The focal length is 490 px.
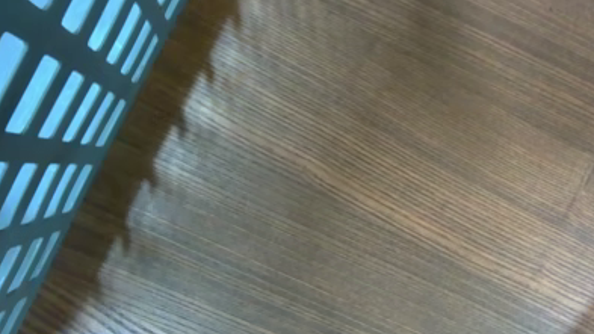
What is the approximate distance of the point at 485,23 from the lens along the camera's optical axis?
12.29 inches

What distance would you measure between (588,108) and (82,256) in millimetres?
334

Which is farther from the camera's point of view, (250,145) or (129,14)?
(250,145)

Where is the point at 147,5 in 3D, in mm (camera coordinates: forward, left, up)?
(227, 65, 71)

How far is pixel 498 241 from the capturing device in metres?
0.30

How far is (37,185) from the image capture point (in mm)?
207

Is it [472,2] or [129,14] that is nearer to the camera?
[129,14]

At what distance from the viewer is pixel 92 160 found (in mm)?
264

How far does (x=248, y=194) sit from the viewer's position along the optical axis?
1.007ft

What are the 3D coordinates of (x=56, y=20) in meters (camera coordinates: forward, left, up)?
(0.159, 0.072, 0.044)

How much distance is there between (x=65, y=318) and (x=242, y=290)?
10.6 cm

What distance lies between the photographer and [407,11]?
0.31 meters

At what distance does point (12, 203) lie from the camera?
19.2 centimetres

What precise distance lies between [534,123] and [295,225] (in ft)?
0.55

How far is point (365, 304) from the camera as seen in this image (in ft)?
0.99

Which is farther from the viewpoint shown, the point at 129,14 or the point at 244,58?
the point at 244,58

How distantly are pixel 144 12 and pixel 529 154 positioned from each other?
239 millimetres

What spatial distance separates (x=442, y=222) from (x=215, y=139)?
15.1 cm

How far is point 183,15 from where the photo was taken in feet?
1.03

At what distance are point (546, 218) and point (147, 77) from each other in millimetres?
266

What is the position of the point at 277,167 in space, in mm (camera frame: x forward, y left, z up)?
(308, 11, 0)
